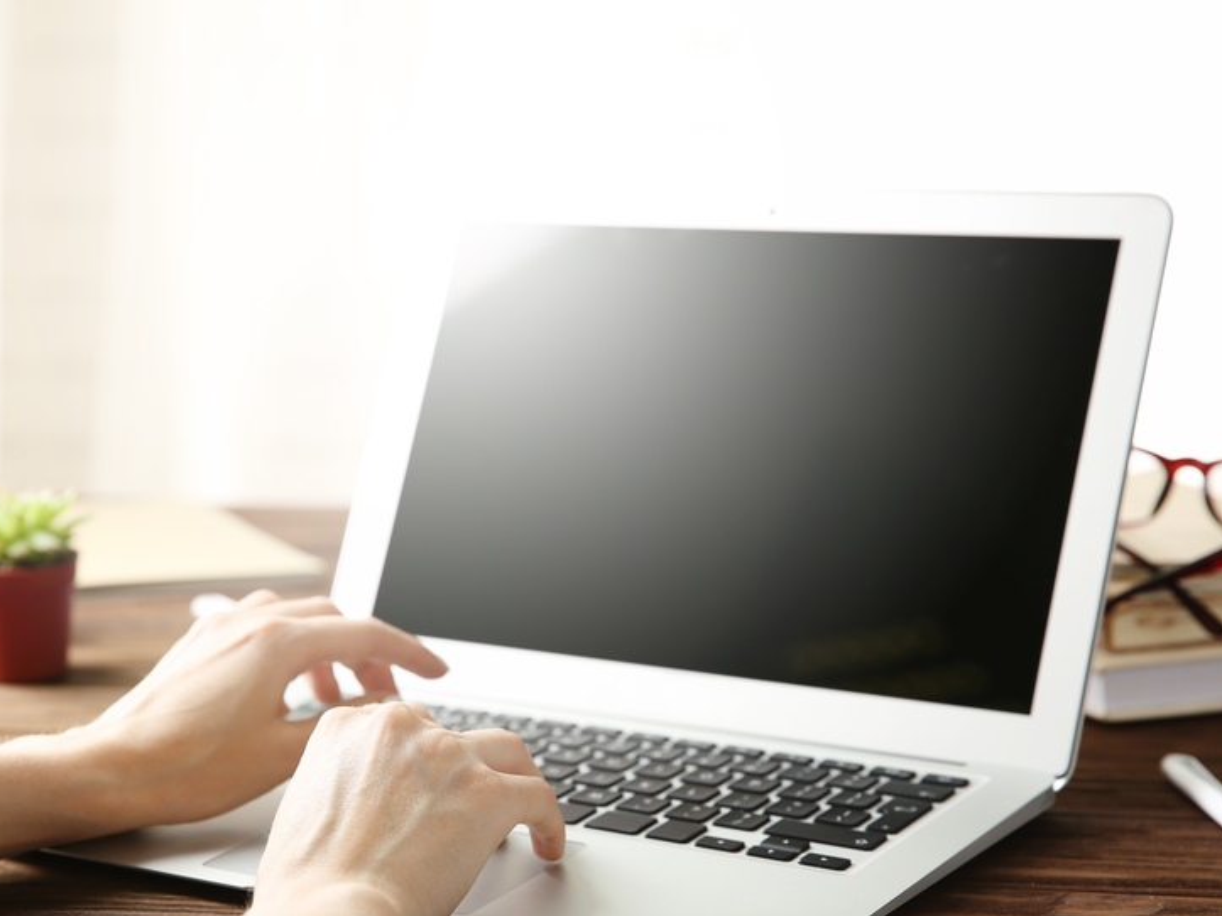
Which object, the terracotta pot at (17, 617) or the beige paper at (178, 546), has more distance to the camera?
The beige paper.
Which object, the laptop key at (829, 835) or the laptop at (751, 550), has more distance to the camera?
The laptop.
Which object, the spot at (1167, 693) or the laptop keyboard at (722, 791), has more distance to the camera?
The spot at (1167, 693).
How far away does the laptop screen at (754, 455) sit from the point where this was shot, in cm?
77.6 centimetres.
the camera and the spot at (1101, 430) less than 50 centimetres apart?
No.
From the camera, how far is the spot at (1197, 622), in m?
0.819 metres.
